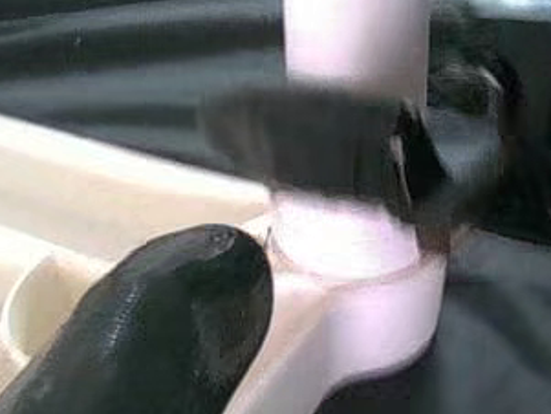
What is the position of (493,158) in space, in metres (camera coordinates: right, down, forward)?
(0.046, -0.010, 0.151)

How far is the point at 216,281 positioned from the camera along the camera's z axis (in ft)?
0.282

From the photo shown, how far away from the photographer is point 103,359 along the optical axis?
0.068 metres

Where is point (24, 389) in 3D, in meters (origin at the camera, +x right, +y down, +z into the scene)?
(-0.022, 0.016, 0.068)

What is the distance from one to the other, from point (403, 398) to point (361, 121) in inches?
5.18

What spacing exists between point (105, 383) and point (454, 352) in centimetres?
20.7

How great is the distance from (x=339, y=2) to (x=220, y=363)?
0.364 ft

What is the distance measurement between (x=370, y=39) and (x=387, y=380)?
4.88 inches

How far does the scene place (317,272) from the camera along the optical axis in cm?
22.1

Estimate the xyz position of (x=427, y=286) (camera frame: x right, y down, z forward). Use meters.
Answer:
(0.047, 0.025, 0.226)

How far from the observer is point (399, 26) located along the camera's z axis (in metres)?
0.170

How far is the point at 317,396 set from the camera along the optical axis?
0.232m

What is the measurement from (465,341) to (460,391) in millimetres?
24

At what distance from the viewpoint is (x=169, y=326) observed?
0.246 ft

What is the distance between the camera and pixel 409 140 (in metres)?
0.136

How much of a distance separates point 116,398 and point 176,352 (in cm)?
1.0

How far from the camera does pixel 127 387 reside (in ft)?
0.218

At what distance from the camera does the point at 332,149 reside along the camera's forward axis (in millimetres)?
144
